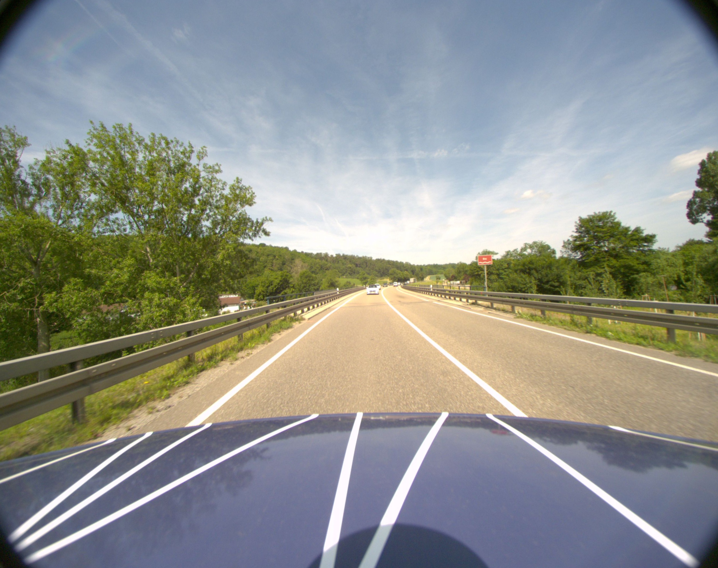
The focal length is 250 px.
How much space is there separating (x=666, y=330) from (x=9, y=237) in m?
33.6

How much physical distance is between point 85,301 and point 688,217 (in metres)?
115

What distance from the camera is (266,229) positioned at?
100 feet

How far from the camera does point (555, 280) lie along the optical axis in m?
39.9

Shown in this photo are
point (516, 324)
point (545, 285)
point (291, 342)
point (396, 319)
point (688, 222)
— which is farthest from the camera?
point (688, 222)

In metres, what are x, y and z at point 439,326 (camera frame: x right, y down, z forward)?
(2.90, 1.47, 9.28)

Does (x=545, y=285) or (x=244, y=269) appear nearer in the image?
(x=244, y=269)

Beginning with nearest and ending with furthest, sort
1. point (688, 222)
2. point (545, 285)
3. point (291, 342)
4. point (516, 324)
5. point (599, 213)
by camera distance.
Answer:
point (291, 342) < point (516, 324) < point (545, 285) < point (599, 213) < point (688, 222)

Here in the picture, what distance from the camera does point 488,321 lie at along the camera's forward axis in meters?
10.2

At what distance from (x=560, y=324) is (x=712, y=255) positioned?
48.0 metres

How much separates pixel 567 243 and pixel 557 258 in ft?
44.3

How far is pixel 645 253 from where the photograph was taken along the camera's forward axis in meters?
44.3

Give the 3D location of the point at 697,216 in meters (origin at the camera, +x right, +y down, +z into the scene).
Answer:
(83.30, -17.28, 62.36)

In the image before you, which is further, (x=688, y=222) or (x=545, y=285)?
(x=688, y=222)

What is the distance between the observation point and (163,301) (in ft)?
63.8

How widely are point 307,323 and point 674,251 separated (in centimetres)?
6004

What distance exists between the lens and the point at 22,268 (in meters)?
21.2

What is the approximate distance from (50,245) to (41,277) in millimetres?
5962

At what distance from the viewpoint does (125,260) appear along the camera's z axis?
79.4ft

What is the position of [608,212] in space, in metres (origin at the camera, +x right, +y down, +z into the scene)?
(44.53, -13.22, 45.19)

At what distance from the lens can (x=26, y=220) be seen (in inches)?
745

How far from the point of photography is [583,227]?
47964 millimetres

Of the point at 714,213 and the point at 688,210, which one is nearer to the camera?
the point at 714,213
